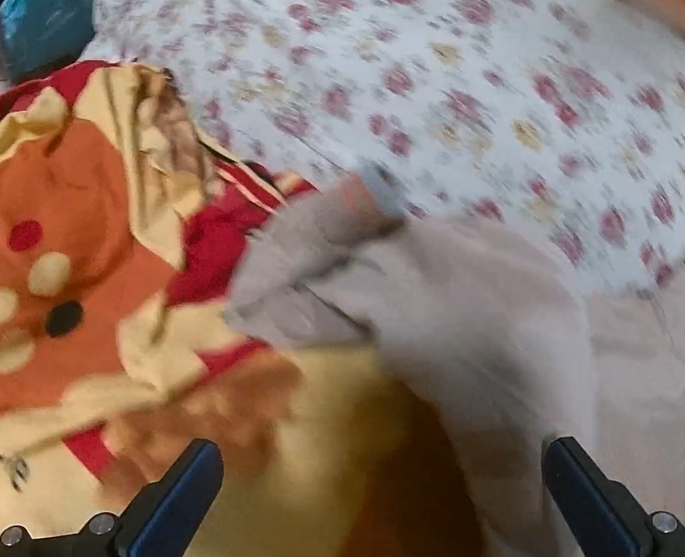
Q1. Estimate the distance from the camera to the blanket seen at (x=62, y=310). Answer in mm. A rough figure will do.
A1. The blanket seen at (x=62, y=310) has a depth from the camera of 219mm.

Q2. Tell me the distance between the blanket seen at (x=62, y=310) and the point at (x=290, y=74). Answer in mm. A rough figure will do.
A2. The estimated distance from the point at (x=290, y=74) to the blanket seen at (x=62, y=310) is 275mm.

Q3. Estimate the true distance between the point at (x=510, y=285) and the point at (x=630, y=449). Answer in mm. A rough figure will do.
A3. The distance separating the point at (x=510, y=285) and the point at (x=630, y=449) is roughly 120mm.

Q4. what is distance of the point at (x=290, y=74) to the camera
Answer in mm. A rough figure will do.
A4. Relative to the camera, the point at (x=290, y=74) sits at a depth of 321mm.

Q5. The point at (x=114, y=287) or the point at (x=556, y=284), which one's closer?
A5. When the point at (x=556, y=284) and the point at (x=114, y=287) are compared by distance to the camera, the closer is the point at (x=556, y=284).

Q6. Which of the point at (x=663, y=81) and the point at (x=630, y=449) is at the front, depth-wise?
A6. In this photo, of the point at (x=663, y=81) and the point at (x=630, y=449), the one closer to the camera is the point at (x=630, y=449).

